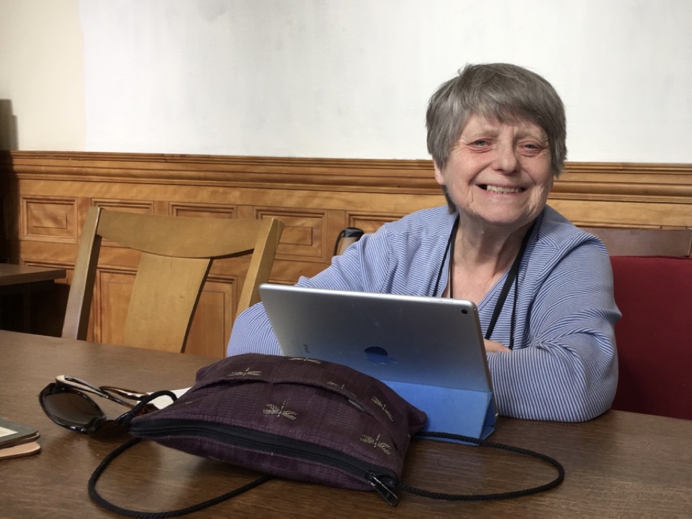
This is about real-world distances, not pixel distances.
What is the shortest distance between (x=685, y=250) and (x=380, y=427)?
1.30m

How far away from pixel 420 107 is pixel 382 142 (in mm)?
170

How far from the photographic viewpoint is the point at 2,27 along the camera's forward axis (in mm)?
3143

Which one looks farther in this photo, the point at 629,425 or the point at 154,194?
the point at 154,194

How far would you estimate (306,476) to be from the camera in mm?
698

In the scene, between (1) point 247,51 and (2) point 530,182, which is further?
(1) point 247,51

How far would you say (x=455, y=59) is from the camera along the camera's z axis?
7.68 ft

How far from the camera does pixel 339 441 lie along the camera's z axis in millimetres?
690

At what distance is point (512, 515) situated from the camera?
646 millimetres

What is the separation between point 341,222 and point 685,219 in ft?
3.60

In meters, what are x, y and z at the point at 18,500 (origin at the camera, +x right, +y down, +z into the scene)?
(-0.30, 0.22, 0.67)

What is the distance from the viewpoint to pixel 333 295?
0.81m

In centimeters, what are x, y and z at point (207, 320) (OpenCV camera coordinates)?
(-53, 24, 284)

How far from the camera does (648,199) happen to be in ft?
7.11

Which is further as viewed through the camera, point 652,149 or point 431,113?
point 652,149

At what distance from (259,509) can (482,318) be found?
0.72 meters

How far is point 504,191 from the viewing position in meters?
1.32

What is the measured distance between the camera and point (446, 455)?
79 cm

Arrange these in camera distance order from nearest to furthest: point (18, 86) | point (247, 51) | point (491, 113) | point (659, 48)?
point (491, 113) < point (659, 48) < point (247, 51) < point (18, 86)

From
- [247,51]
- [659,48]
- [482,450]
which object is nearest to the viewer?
[482,450]

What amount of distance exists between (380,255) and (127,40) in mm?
1900

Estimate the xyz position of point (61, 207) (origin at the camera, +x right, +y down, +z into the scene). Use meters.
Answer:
(-1.20, -0.22, 3.10)

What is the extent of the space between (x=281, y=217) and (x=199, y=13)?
32.3 inches
